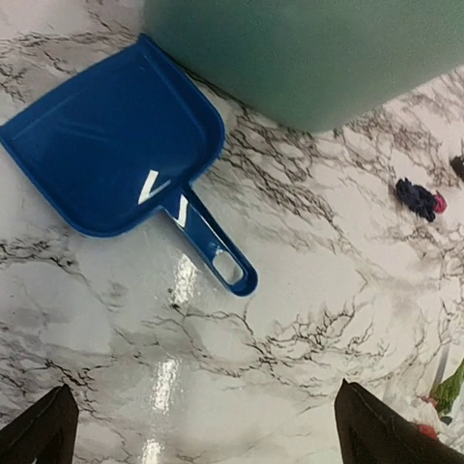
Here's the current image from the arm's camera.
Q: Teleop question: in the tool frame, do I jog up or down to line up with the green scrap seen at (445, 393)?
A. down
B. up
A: A.
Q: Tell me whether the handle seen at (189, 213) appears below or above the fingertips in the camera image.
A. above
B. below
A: A.
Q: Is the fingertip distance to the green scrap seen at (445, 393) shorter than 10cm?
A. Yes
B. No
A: B.
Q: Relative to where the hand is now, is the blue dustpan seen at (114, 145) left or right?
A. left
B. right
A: A.
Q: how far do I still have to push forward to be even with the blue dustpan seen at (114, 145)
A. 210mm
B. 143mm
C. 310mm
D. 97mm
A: B.
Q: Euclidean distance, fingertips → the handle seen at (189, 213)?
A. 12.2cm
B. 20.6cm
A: A.
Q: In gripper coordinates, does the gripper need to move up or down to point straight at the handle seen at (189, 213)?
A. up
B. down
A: A.
